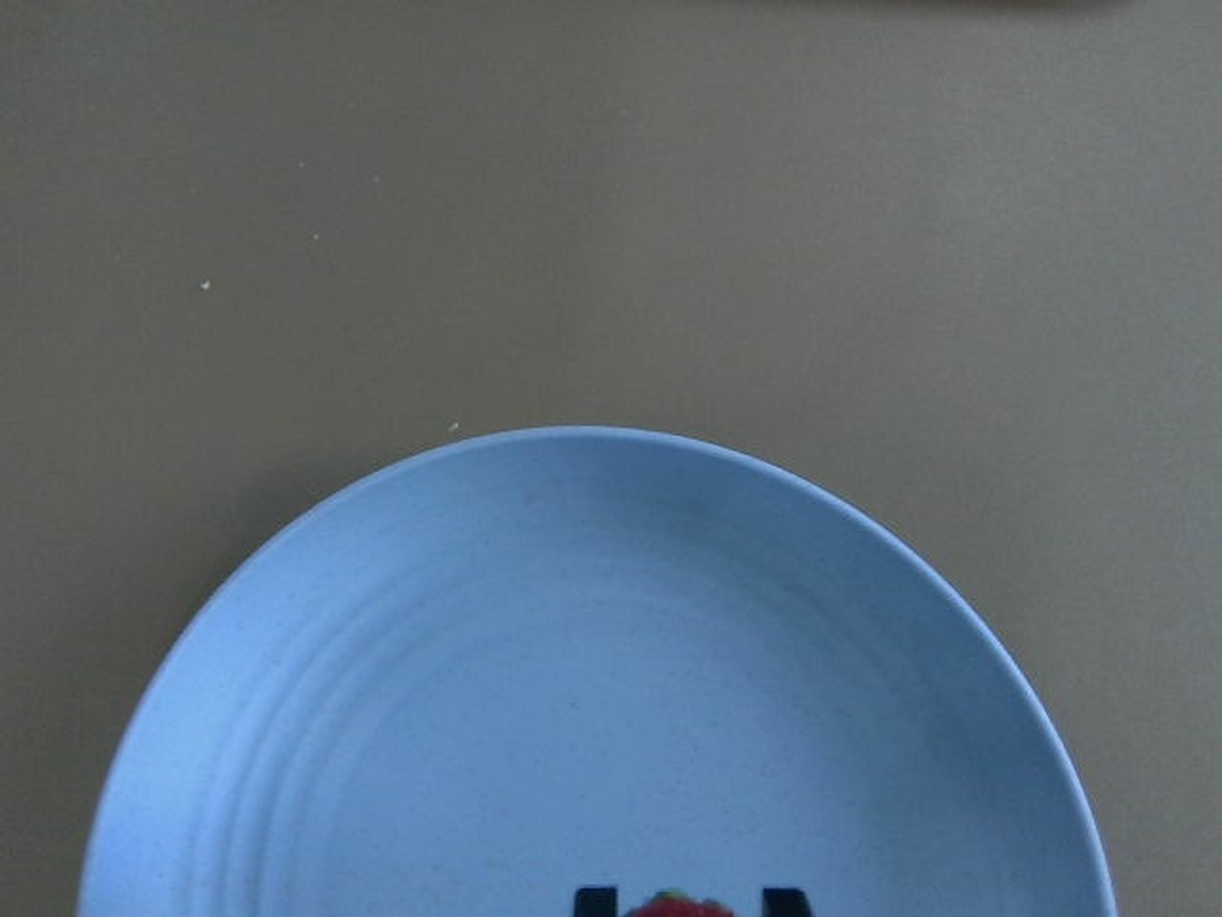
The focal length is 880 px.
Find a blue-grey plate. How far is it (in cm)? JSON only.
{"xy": [545, 663], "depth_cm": 22.3}
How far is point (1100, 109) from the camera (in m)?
0.238
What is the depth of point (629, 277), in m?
0.243
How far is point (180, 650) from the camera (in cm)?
20.2
